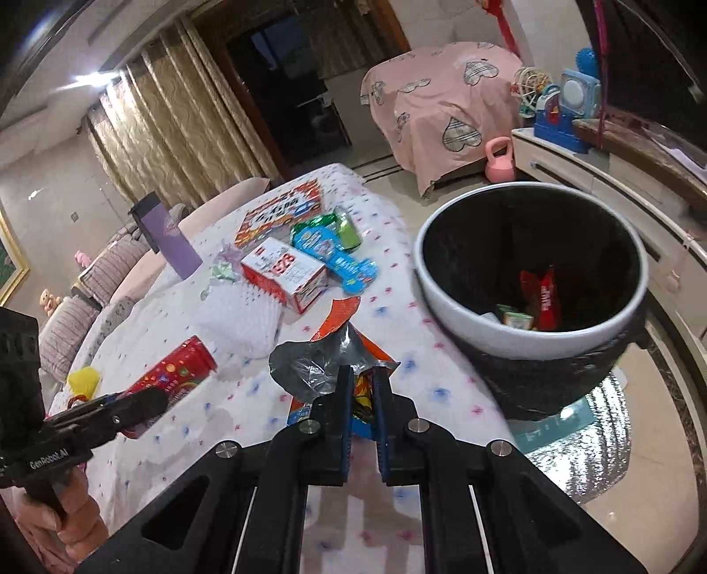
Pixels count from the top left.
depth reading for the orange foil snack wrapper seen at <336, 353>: 129 millimetres
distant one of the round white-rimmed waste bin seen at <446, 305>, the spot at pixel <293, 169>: the spot at pixel <293, 169>
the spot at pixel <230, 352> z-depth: 262 millimetres
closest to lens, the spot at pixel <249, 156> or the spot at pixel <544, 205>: the spot at pixel <544, 205>
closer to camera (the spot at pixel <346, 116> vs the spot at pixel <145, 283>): the spot at pixel <145, 283>
